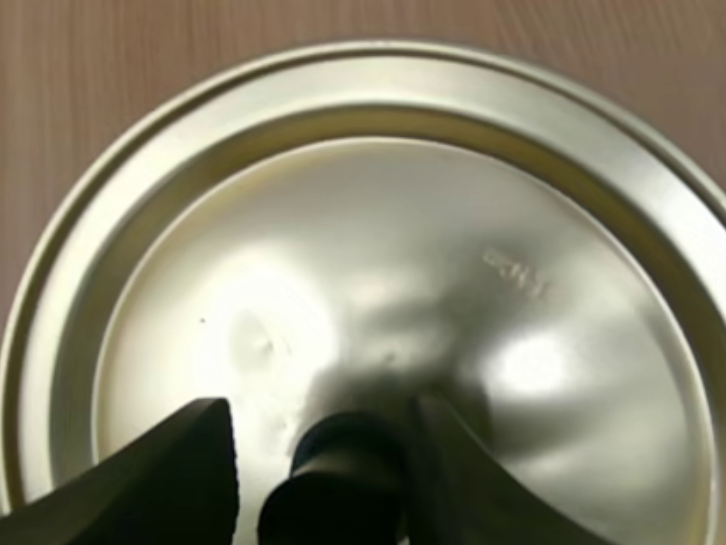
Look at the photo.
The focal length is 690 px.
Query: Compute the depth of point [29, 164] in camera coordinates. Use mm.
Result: 252 millimeters
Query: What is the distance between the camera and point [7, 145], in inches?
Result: 10.0 inches
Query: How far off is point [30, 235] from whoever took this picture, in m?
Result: 0.246 meters
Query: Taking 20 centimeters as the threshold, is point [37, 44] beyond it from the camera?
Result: Yes
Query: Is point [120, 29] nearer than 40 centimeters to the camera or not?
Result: Yes
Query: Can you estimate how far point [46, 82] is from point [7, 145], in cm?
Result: 2.7 centimeters
